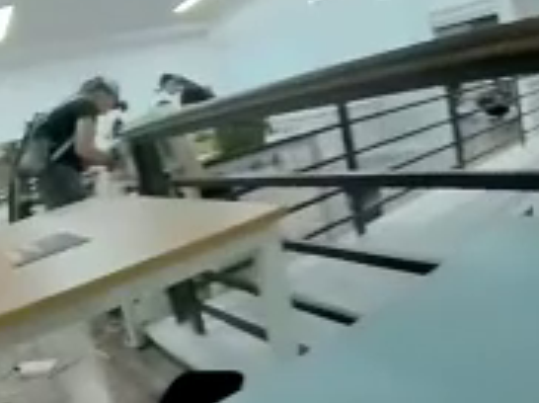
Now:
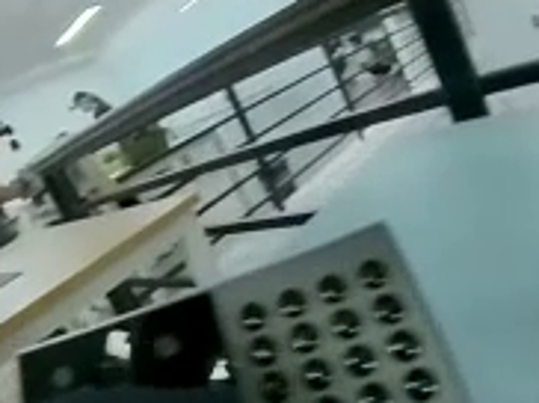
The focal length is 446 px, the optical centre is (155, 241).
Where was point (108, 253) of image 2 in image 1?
[181, 248]
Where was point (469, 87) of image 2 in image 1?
out of view
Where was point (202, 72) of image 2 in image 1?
[322, 85]
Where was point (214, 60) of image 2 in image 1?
[338, 76]
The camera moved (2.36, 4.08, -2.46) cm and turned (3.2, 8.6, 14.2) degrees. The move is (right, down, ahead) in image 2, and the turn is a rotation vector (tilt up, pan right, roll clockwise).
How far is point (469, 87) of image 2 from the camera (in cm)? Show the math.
Same point in image 1: out of view, so can't triangulate
Estimated depth ≈ 59.2 cm
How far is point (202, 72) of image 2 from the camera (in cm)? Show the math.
Same point in image 1: (322, 85)
Lens distortion: too large to triangulate
Estimated depth ≈ 93.4 cm
